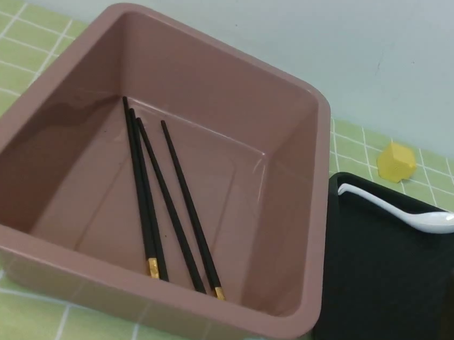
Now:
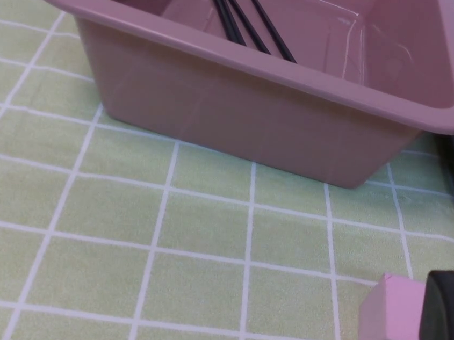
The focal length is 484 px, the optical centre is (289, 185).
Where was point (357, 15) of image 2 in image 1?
[263, 154]
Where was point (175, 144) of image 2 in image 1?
[66, 307]
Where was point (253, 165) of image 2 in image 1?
[136, 326]
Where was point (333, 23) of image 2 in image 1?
[240, 163]
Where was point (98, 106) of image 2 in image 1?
[0, 269]
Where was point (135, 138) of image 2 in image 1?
[30, 303]
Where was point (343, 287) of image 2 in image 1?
out of view
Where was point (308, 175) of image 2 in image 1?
[185, 336]
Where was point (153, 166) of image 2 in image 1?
[43, 332]
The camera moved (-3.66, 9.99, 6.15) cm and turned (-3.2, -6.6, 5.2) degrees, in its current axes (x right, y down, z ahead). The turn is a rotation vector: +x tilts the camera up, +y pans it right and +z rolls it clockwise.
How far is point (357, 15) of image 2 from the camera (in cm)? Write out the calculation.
In image 1: (263, 154)
Lens distortion: small
Without the rotation = (263, 154) rotated by (3.2, 6.6, -5.2) degrees = (315, 127)
Parallax in y = 127 − 15 = 112 px
Pixels from centre = 127 − 185 = -58 px
Depth = (focal length × move down − pixels from centre × move ahead) ÷ parallax = (484 × 9.99 − (-58) × 6.15) ÷ 112 = (4835.16 − (-356.7)) ÷ 112 = 5191.86 ÷ 112 = 46.4 cm
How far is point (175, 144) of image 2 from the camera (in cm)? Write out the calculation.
In image 1: (66, 307)
Lens distortion: small
Without the rotation = (66, 307) rotated by (3.2, 6.6, -5.2) degrees = (143, 290)
Parallax in y = 290 − 144 = 146 px
Pixels from centre = 290 − 185 = 105 px
Depth = (focal length × move down − pixels from centre × move ahead) ÷ parallax = (484 × 9.99 − 105 × 6.15) ÷ 146 = (4835.16 − 645.75) ÷ 146 = 4189.41 ÷ 146 = 28.7 cm
